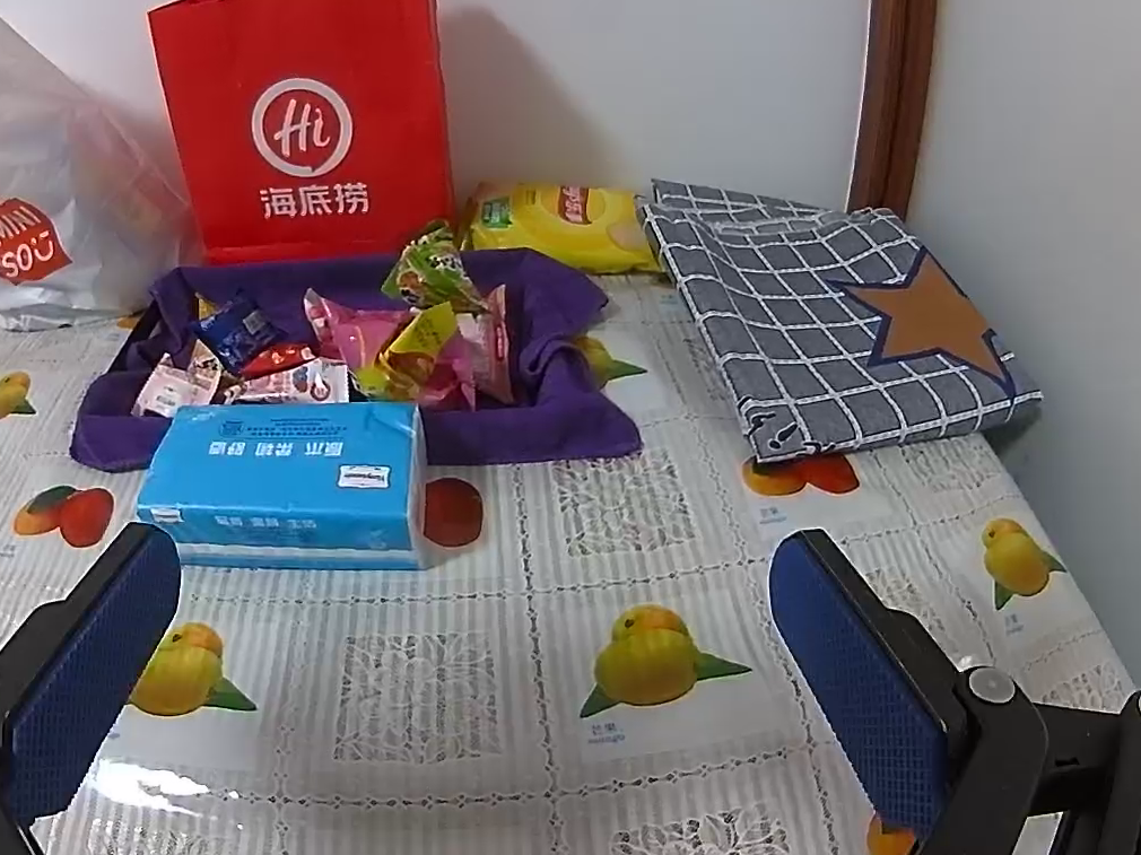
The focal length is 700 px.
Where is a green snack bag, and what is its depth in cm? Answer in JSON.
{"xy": [427, 273], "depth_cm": 45.5}
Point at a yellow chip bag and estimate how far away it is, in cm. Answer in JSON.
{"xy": [590, 228], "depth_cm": 61.1}
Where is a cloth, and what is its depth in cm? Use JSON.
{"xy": [565, 417], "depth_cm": 42.7}
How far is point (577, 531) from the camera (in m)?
0.388
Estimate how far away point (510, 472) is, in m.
0.427
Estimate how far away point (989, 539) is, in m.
0.334
